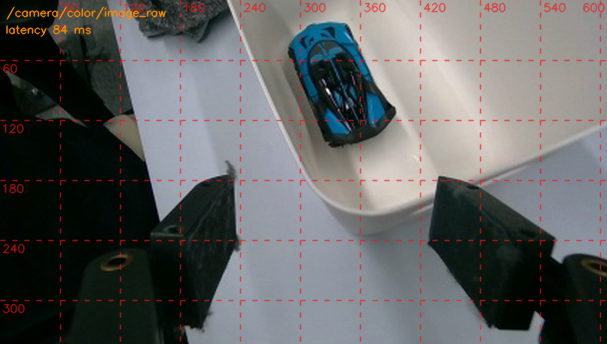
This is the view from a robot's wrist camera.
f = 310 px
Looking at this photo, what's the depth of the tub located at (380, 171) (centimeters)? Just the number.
29.9
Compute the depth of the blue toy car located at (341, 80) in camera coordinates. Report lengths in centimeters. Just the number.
29.0
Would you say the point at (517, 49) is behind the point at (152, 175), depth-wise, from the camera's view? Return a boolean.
false
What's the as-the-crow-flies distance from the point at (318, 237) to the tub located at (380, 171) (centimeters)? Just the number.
8.6
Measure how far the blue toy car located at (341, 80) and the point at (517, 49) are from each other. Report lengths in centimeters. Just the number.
14.8
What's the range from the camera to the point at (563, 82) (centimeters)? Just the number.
23.0
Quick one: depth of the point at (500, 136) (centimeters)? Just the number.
28.4
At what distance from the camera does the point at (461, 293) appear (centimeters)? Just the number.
25.7
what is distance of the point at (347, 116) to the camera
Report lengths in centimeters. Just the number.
28.0
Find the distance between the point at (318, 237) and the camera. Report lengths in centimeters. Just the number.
29.0
